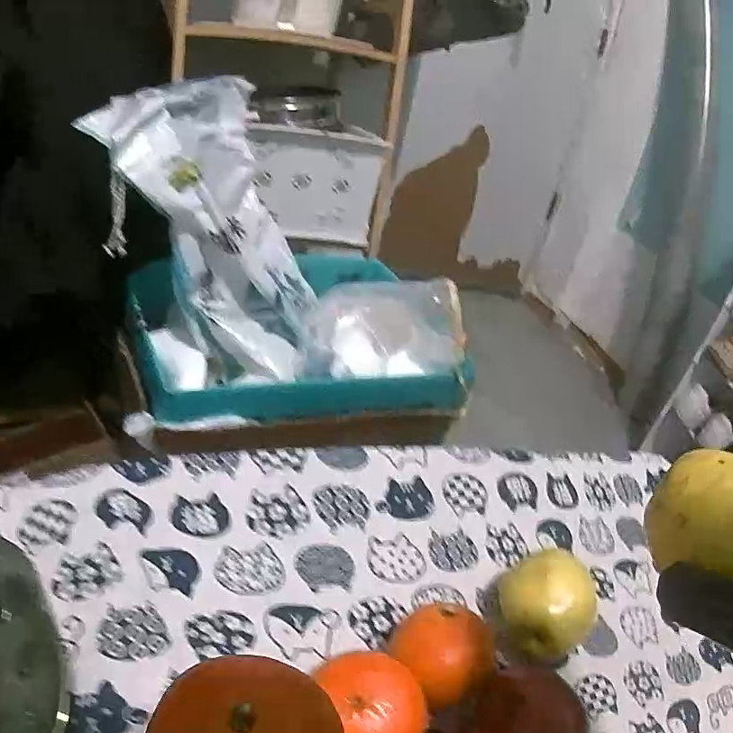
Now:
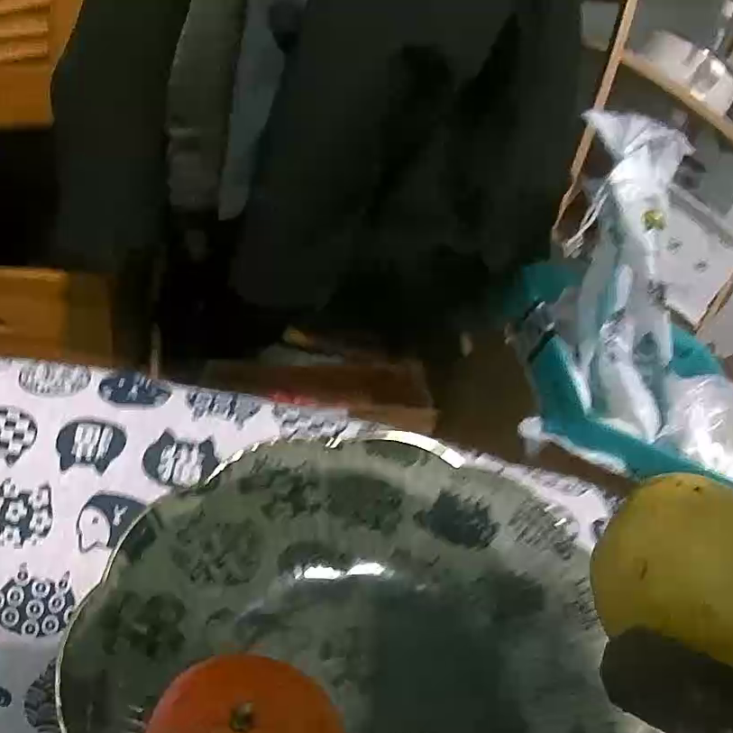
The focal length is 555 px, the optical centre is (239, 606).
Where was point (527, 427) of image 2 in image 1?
[131, 425]
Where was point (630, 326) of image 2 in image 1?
[221, 285]
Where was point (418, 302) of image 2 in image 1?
[53, 351]
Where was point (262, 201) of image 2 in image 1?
out of view
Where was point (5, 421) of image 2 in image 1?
out of view
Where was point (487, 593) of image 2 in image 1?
out of view
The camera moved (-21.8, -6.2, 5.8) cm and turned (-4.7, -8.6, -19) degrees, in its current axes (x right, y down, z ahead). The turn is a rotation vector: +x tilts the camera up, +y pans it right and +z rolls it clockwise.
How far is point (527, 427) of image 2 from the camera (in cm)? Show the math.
Same point in image 1: (131, 425)
Lens distortion: too large to triangulate
Depth by eye ≈ 43.0 cm
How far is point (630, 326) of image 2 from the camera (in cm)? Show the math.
Same point in image 1: (221, 285)
Lens distortion: too large to triangulate
Depth by eye ≈ 39.0 cm
